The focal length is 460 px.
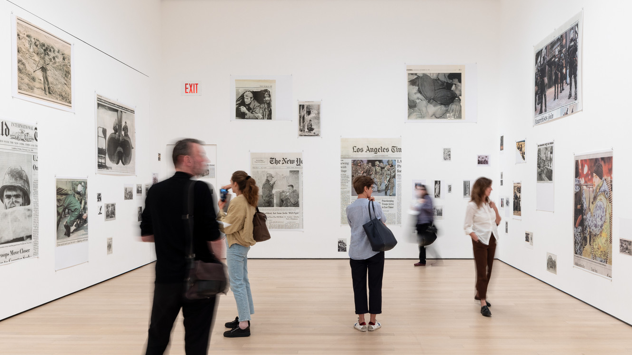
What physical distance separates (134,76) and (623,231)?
339 inches

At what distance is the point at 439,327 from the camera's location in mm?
5110

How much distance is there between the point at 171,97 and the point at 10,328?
6202 millimetres

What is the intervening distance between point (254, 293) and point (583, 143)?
5.24m

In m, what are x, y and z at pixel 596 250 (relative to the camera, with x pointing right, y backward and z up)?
(3.66, -5.80, -0.95)

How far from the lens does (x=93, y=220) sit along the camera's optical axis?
759 centimetres

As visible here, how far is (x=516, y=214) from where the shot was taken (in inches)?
347

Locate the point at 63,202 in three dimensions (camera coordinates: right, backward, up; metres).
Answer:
(-3.63, -6.80, -0.37)

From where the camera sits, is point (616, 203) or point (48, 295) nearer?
point (616, 203)

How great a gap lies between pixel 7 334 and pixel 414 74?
8.43 meters

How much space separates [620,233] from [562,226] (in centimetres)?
153

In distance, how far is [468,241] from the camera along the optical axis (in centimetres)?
982

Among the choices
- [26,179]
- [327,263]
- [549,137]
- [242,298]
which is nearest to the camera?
[242,298]

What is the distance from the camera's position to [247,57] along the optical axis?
1034 centimetres

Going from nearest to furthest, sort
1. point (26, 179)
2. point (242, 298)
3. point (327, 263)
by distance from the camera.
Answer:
1. point (242, 298)
2. point (26, 179)
3. point (327, 263)

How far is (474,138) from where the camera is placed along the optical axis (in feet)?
32.8

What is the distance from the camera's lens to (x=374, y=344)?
15.2 ft

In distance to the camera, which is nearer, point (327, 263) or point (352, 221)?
point (352, 221)

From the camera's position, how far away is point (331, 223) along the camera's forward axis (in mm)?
10145

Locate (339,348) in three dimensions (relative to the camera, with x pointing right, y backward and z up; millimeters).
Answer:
(243, -4524, -1686)

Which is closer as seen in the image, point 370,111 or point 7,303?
point 7,303

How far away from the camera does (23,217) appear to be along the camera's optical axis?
5.97m

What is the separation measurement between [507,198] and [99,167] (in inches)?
304
